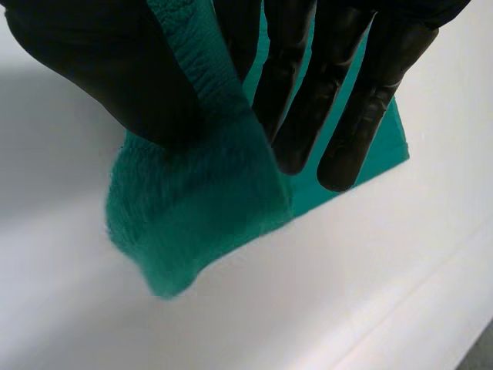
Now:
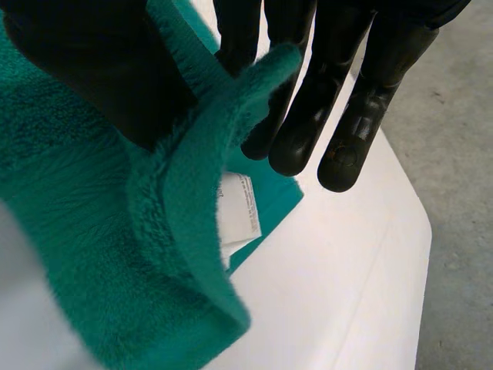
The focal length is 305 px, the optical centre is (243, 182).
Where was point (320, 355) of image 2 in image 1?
[389, 288]
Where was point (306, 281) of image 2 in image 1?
[397, 228]
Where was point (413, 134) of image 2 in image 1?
out of view
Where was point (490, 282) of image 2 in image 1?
out of view
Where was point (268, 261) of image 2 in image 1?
[371, 201]
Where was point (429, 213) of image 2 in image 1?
out of view
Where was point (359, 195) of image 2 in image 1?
[473, 173]
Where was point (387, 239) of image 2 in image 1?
[488, 223]
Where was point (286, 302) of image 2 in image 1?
[375, 237]
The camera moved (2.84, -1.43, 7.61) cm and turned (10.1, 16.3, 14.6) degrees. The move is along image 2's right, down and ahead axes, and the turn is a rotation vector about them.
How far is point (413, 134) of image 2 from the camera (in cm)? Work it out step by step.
In image 1: out of view, so can't triangulate
Depth by eye ≈ 57.8 cm
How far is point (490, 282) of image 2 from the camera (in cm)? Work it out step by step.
In image 1: out of view, so can't triangulate
Depth by eye ≈ 60.5 cm
